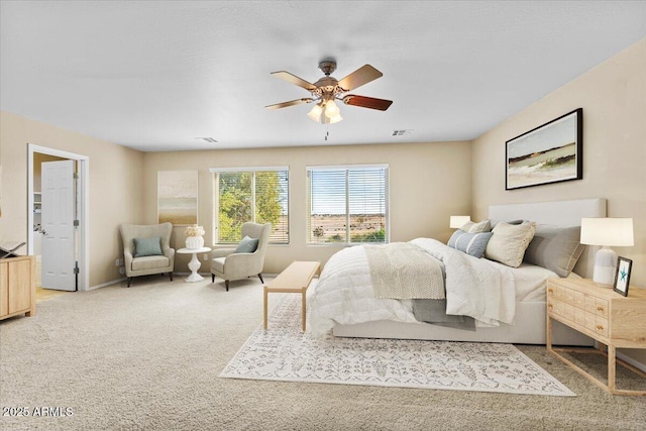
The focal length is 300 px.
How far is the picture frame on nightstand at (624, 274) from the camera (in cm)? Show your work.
Edges: (625, 257), (620, 294)
True size ~ 25.9 cm
Size in the image = sqrt((625 - 620)**2 + (294 - 257)**2) = 37 px
Distance from the camera = focal length * true size / size in the image = 300 * 25.9 / 37 = 210.0 cm
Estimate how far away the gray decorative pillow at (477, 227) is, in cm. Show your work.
Edges: (459, 228), (491, 226)
True size ~ 39.6 cm
Size in the image = sqrt((491 - 459)**2 + (228 - 226)**2) = 32 px
Distance from the camera = focal length * true size / size in the image = 300 * 39.6 / 32 = 371.2 cm
